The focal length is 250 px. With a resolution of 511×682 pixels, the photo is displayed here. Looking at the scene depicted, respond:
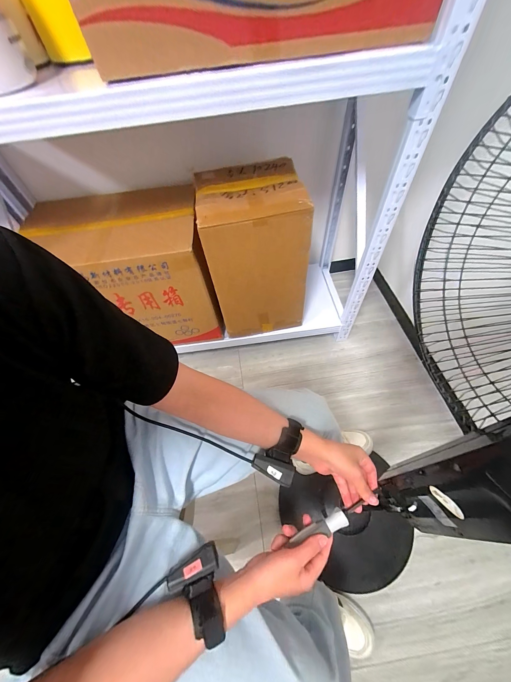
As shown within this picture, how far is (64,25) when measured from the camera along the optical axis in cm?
45.5

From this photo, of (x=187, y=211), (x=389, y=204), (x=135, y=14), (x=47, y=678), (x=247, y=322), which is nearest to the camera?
(x=47, y=678)

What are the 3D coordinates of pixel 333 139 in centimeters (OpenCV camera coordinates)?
(22.1, -56.8, 71.7)

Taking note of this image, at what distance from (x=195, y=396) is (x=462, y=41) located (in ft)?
2.40

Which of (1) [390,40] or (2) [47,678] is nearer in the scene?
(2) [47,678]

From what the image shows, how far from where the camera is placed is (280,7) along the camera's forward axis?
41.1cm

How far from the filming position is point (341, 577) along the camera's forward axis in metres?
0.73

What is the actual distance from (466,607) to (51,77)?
175.9cm

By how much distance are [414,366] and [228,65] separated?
3.801ft

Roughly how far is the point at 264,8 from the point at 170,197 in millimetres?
635

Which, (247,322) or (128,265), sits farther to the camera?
(247,322)

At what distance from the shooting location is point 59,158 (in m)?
0.86

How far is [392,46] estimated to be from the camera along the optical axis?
0.45m

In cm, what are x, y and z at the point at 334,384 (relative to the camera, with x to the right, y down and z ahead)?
(34.1, 18.9, 109.6)

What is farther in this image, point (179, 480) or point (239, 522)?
point (239, 522)

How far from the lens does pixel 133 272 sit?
75.2 centimetres

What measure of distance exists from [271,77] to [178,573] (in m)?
0.78

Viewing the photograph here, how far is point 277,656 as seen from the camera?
0.33 meters

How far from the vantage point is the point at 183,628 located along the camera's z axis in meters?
0.31

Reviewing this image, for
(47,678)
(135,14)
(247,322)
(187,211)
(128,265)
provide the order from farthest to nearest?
(247,322) > (187,211) > (128,265) > (135,14) > (47,678)

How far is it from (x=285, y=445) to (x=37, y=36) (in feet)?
3.38

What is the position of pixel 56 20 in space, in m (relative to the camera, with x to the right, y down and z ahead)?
(-0.368, -0.593, 0.470)

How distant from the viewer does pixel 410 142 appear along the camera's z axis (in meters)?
0.54
